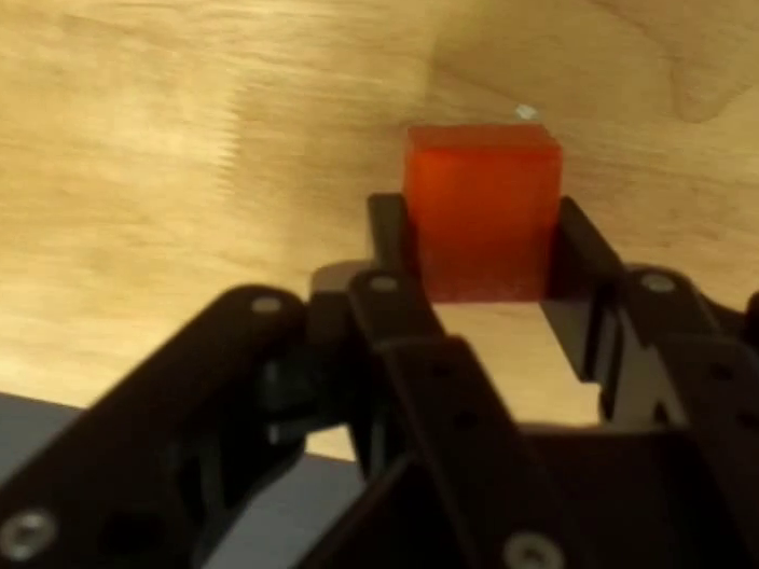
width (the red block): 2.9cm
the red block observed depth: 15.4cm
